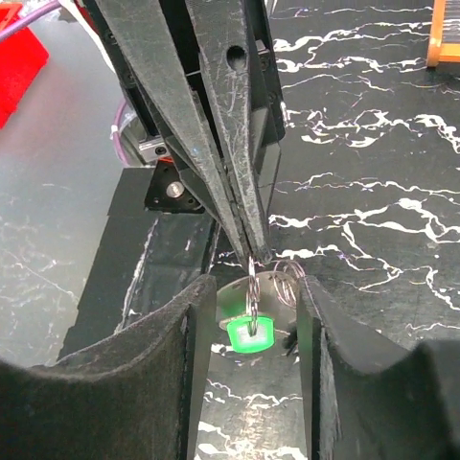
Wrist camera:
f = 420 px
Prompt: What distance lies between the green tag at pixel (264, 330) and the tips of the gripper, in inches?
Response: 1.7 inches.

